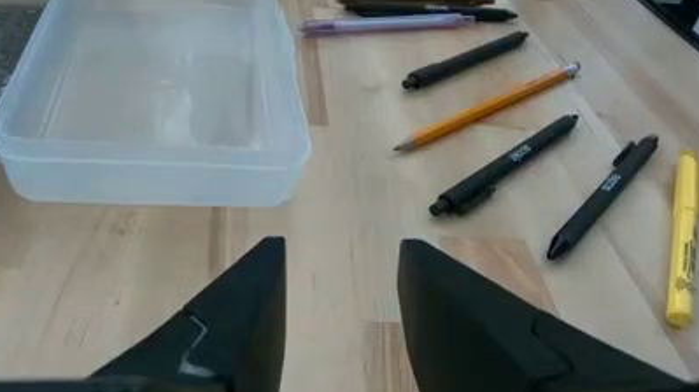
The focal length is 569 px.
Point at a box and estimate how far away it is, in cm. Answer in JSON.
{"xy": [156, 79], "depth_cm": 34.4}
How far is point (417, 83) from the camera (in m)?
0.377
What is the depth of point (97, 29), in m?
0.377
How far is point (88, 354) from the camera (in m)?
0.209
